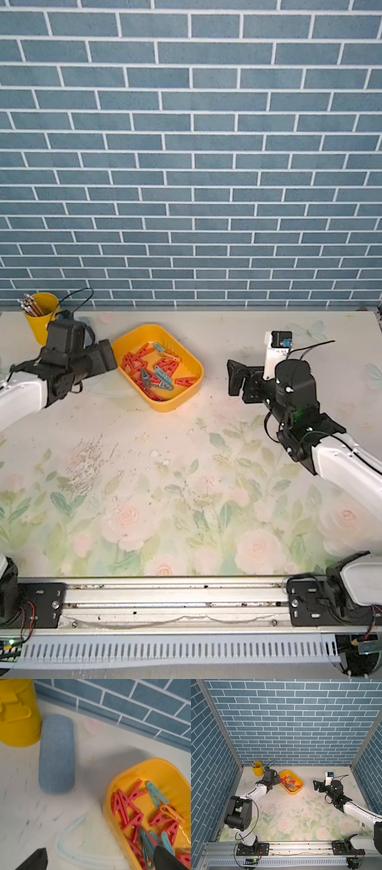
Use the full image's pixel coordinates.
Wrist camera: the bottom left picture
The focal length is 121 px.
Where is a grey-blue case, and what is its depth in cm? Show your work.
Location: (57, 754)
Edges: (56, 794), (58, 714)
Span in pixels = √((58 - 56)² + (794 - 714)²) = 80 px
Physical span ≈ 15.4 cm
Depth = focal length × physical span / span in pixels = 121 × 15.4 / 80 = 23.3 cm
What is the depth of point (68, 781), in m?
0.210
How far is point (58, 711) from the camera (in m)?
0.295
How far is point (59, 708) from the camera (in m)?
0.300
